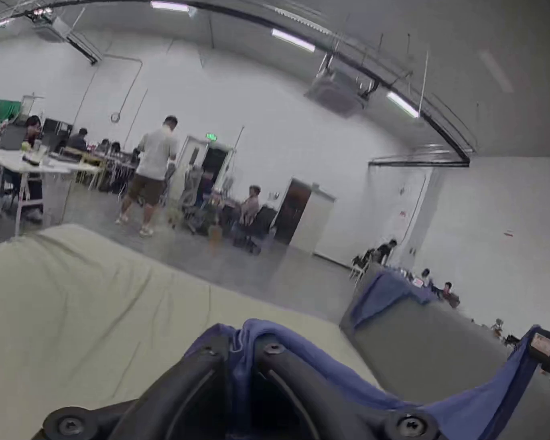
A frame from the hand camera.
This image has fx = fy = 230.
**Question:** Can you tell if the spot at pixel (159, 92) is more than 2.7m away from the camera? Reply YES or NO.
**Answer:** YES.

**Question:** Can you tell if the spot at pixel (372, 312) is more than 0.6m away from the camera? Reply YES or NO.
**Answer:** YES.

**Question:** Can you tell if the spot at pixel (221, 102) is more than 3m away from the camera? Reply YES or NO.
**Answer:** YES.

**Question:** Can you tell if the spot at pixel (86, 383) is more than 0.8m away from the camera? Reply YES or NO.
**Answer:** NO.

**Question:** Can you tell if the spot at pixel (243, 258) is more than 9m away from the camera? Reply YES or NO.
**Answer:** NO.

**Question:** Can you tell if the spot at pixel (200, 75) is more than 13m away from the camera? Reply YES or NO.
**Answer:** NO.

